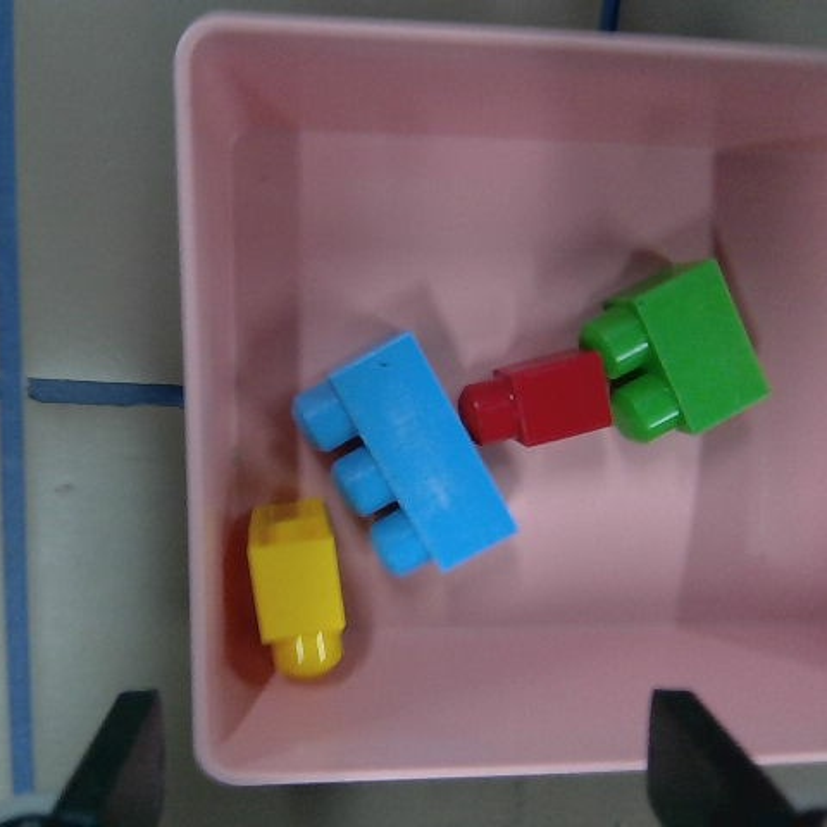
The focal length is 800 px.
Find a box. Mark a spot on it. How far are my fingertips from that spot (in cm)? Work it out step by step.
Where the fingertips would meet: pixel (411, 703), depth ~ 16.0 cm
Box: pixel (483, 733), depth ~ 29.0 cm
Ahead = object depth - fingertip depth = 29.0 - 16.0 = 13.0 cm
Right of the fingertips ~ 3.6 cm
Down from the fingertips ~ 5.7 cm
Distance = sqrt(ahead**2 + right**2 + down**2) = sqrt(13.0**2 + 3.6**2 + 5.7**2) = 14.6 cm
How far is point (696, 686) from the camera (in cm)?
32.7
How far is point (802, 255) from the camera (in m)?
0.356
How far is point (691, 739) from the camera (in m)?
0.127
